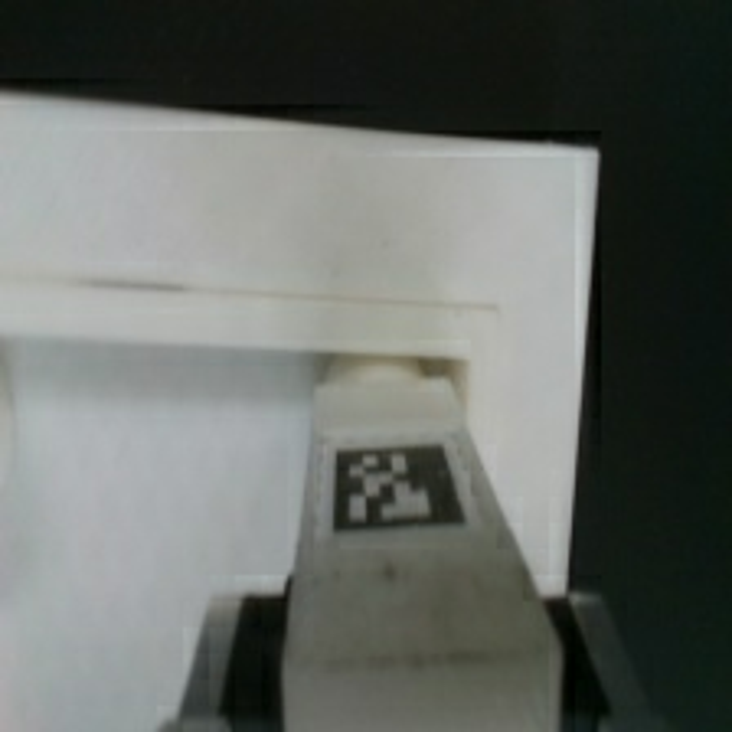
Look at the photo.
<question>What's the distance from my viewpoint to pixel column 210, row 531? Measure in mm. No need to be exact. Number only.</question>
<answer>149</answer>
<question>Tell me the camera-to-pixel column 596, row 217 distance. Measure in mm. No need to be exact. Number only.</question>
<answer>143</answer>
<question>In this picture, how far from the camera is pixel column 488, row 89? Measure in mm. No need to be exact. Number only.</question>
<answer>138</answer>
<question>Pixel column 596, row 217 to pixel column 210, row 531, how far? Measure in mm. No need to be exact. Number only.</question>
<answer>120</answer>
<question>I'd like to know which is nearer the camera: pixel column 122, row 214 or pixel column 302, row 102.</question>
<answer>pixel column 122, row 214</answer>
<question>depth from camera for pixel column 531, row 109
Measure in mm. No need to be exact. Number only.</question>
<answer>139</answer>
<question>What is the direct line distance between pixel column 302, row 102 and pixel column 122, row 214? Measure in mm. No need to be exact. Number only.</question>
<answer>48</answer>
